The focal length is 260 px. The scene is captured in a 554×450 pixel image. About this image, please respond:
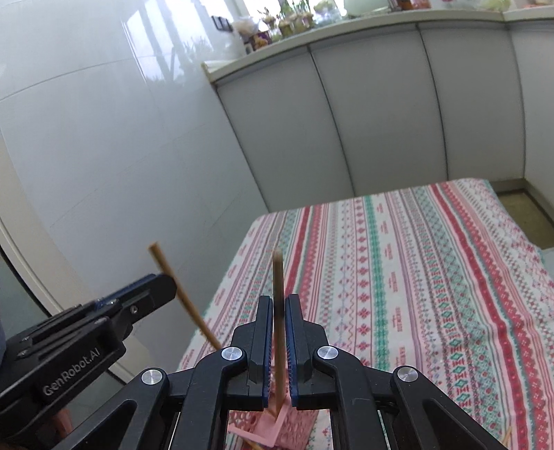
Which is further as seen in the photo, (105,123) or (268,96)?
(268,96)

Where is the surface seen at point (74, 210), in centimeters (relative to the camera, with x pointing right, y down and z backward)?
(-40.0, -4.6, -38.8)

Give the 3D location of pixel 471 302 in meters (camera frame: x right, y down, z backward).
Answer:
(0.253, 0.089, -0.262)

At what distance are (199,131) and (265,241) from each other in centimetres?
46.1

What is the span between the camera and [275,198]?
1095mm

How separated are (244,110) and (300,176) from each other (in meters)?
0.338

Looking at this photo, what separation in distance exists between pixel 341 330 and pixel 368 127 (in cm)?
74.1

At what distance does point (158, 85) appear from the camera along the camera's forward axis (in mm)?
604

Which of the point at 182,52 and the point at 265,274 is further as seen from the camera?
the point at 182,52

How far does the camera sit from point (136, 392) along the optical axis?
47mm

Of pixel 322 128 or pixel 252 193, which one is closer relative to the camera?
pixel 322 128

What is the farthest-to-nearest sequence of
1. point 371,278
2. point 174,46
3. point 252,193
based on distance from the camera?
point 252,193, point 174,46, point 371,278

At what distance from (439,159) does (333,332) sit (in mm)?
816

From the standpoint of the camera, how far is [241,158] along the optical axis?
98.0cm

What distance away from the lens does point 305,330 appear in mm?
81

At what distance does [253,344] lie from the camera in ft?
0.230

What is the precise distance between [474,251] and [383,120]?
0.627m

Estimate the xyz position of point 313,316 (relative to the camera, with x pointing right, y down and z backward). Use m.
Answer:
(0.050, 0.119, -0.356)

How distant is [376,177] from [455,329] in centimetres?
76.4

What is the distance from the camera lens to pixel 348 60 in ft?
2.256

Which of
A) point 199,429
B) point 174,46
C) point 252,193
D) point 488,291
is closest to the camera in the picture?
point 199,429

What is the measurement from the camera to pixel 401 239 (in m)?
0.414

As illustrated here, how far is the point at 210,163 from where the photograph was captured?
81.0 cm
